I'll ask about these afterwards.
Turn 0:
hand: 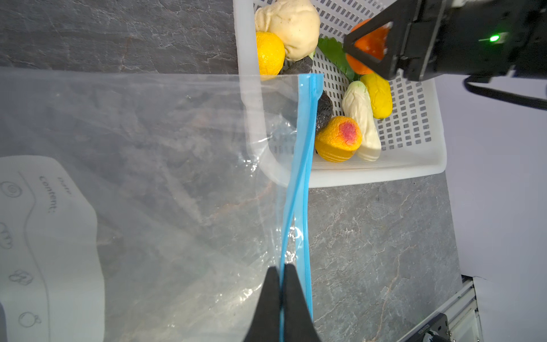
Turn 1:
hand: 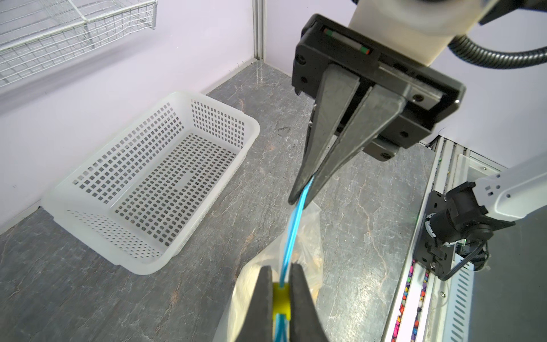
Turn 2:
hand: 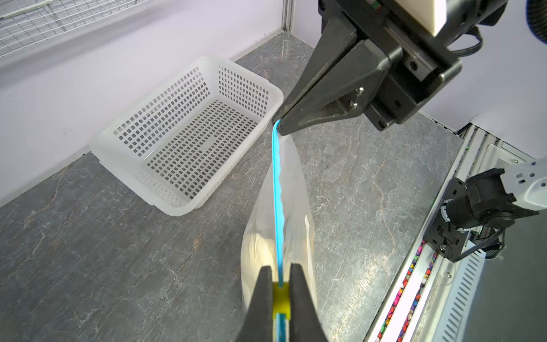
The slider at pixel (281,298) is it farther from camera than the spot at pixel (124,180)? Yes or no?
No
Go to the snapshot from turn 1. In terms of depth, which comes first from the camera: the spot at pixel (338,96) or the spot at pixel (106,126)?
The spot at pixel (338,96)
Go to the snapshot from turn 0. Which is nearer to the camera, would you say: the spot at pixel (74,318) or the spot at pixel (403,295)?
The spot at pixel (74,318)
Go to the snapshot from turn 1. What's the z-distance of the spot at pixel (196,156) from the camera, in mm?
512 mm
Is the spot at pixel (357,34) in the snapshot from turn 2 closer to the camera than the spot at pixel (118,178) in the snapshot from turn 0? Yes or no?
Yes
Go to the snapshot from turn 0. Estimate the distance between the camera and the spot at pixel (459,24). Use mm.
172 mm
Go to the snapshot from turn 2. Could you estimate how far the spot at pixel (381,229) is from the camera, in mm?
431 mm
